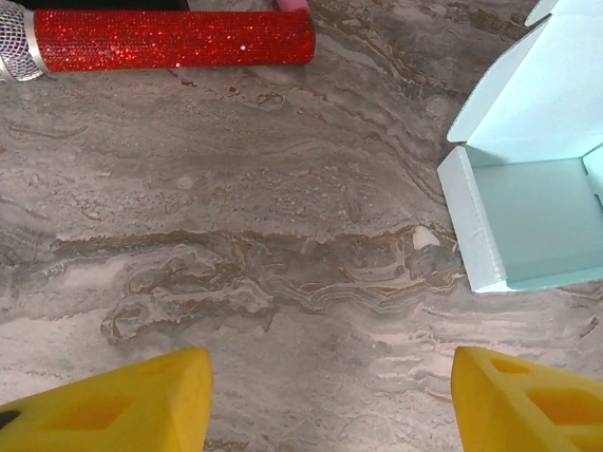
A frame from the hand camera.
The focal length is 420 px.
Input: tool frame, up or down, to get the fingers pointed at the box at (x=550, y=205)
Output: Go down.
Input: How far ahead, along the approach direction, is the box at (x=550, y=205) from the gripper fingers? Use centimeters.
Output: 25.2 cm.
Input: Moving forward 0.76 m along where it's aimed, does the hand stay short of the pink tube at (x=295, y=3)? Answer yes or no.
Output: No.
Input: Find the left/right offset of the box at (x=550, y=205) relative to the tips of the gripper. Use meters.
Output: About 0.187 m right.
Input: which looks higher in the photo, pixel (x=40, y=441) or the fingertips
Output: The fingertips are higher in the photo.
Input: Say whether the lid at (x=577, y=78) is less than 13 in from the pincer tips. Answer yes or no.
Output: Yes.
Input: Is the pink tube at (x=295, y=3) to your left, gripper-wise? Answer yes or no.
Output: Yes.
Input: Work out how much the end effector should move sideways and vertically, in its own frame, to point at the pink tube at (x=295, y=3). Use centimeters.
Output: Move 3.0 cm left and 8.3 cm up.
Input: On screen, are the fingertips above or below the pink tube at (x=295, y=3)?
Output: The fingertips appear below the pink tube at (x=295, y=3) in the photo.
